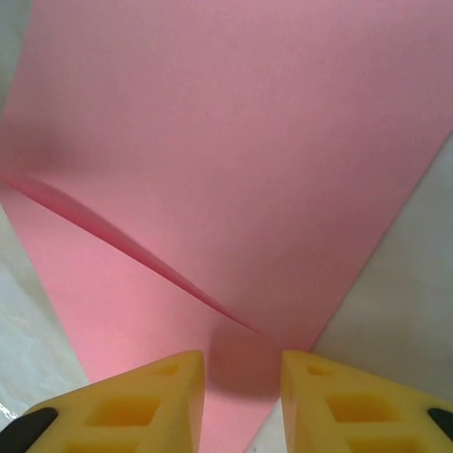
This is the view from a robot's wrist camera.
Q1. Looking at this frame, how far are the fingertips from the flat paper at (x=251, y=132)?
A1. Something like 2.2 inches.

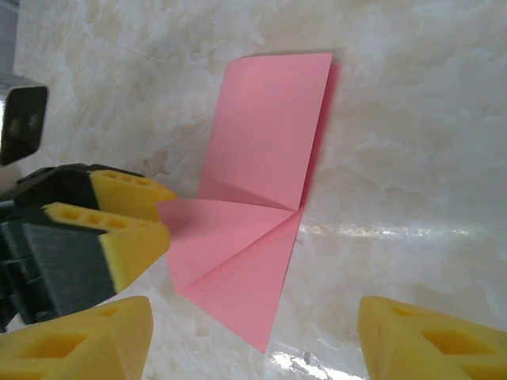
Q2. Looking at this frame, how far are the fingertips from the paper at (x=269, y=127)?
A2. Something like 5.8 inches.

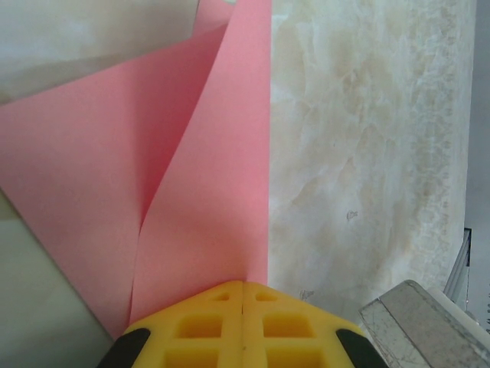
Q3. Looking at this frame, how far are the fingertips from the paper at (x=207, y=192)?
A3. Something like 1.4 inches.

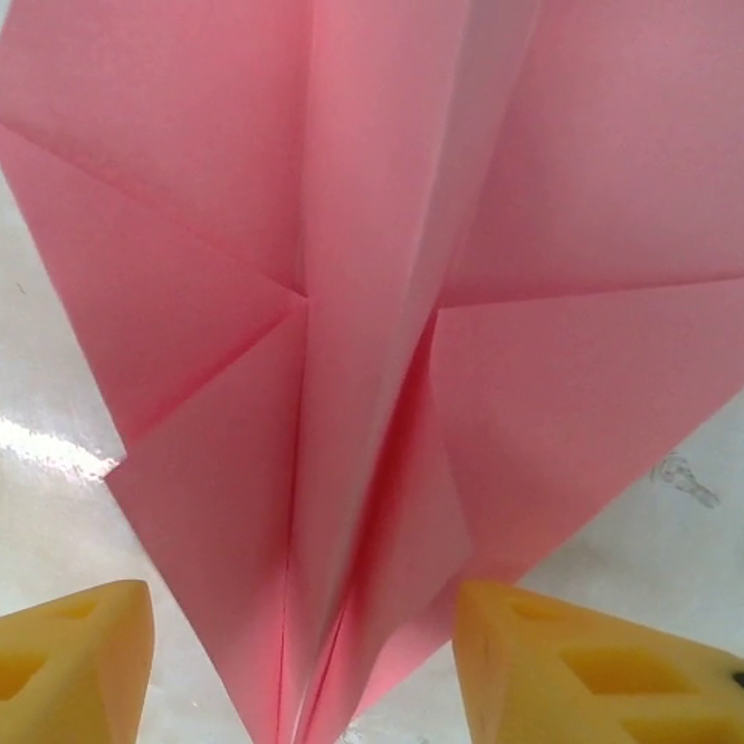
Q4. Looking at this frame, how far are the fingertips from the paper plane at (x=363, y=310)?
A4. Something like 1.8 inches.

